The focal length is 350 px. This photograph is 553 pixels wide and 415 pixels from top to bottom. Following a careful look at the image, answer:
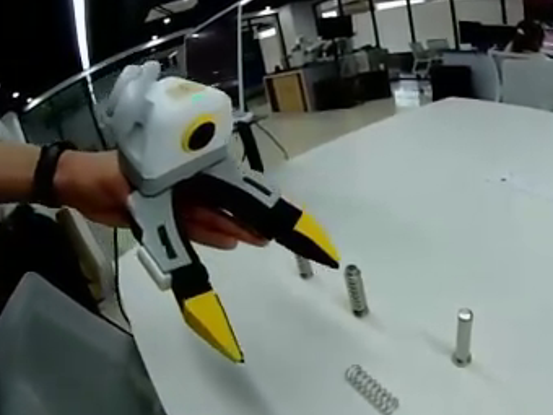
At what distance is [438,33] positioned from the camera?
4.95m

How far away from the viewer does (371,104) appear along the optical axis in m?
4.79

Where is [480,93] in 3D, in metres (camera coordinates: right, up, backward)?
(2.567, 1.668, -3.860)

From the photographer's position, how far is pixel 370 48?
208.66 inches

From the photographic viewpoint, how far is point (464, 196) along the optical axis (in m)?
0.47

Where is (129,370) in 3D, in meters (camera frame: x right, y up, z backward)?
(-0.191, -0.183, -0.362)

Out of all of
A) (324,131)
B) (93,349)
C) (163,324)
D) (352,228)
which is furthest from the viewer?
(324,131)

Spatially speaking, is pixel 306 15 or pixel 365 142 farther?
pixel 306 15

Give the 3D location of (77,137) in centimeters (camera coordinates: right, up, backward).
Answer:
(-374.1, 146.2, -557.4)

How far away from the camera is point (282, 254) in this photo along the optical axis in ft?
1.53

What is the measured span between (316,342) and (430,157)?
485 mm

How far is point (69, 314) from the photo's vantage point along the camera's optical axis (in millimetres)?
354

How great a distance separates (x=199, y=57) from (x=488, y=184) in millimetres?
717

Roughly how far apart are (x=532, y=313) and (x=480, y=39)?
18.217 ft

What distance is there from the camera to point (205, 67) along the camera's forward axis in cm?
77.8

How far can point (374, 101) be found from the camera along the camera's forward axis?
4973 mm

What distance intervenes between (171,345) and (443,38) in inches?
244.66

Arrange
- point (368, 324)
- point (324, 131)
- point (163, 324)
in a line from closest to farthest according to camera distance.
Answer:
point (368, 324), point (163, 324), point (324, 131)

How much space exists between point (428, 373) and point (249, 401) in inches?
6.30

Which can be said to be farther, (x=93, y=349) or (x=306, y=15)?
(x=306, y=15)

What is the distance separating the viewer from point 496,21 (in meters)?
4.51

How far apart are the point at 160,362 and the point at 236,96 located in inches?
19.97

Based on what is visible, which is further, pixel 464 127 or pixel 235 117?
pixel 464 127
